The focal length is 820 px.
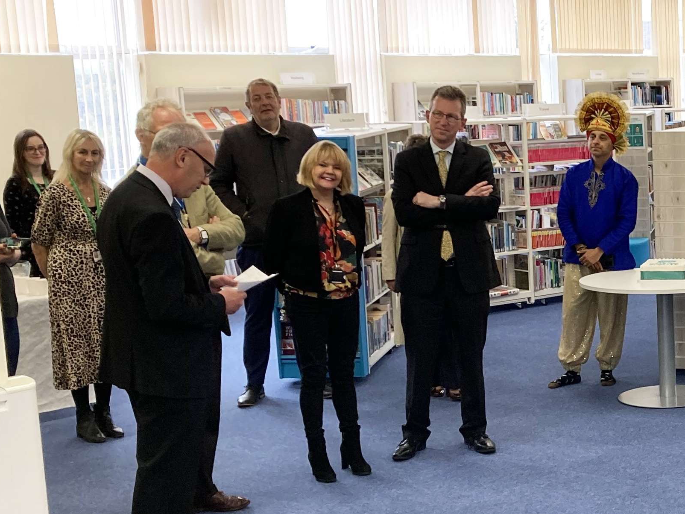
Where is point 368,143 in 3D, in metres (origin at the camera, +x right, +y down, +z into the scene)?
(0.19, -0.84, 6.05)

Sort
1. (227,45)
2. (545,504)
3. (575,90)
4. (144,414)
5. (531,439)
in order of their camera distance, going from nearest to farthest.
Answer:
1. (144,414)
2. (545,504)
3. (531,439)
4. (227,45)
5. (575,90)

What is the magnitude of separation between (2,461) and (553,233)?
6679 mm

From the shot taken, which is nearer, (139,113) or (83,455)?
(139,113)

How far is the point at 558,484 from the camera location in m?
3.57

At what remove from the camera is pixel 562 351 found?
511cm

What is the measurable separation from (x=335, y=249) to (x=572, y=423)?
1700mm

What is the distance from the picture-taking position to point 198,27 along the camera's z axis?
8897 millimetres

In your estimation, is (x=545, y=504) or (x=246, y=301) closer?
(x=545, y=504)

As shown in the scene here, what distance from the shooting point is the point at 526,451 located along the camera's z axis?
3.99 metres

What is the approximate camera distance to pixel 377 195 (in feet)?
21.1

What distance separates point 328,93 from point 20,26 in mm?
3624

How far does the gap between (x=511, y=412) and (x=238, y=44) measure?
605 centimetres

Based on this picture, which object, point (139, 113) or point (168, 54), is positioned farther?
point (168, 54)

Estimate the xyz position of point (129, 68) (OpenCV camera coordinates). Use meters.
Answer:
(-2.20, -1.94, 8.40)

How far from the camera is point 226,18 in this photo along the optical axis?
910 centimetres

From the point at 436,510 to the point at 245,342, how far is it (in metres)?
2.08

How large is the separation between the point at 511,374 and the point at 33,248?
307 cm

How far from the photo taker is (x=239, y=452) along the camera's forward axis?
4.26 m

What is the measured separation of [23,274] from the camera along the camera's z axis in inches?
215

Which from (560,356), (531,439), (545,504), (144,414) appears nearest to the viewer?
(144,414)

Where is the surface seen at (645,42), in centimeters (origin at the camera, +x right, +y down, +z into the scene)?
(535, -379, 1443)

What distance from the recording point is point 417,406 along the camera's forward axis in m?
3.96
